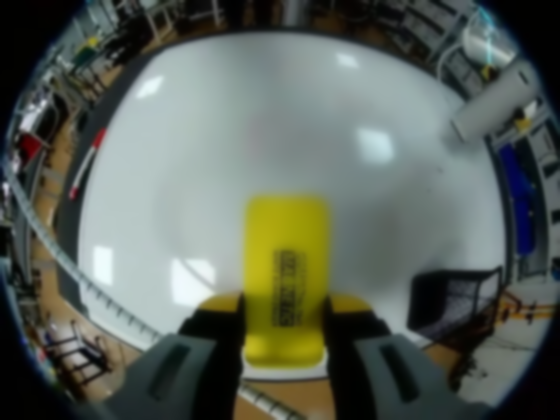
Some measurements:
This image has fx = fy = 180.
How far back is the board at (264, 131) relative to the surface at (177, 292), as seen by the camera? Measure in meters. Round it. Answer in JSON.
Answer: {"estimate_m": 0.04}
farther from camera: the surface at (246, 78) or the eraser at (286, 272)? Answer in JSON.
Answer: {"estimate": "surface at (246, 78)"}
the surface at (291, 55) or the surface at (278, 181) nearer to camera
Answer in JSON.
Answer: {"estimate": "surface at (278, 181)"}
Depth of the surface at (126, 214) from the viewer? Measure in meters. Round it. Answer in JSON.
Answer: {"estimate_m": 0.17}
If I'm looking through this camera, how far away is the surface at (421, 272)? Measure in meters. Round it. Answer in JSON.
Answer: {"estimate_m": 0.17}
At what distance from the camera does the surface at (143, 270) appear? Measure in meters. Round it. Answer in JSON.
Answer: {"estimate_m": 0.15}
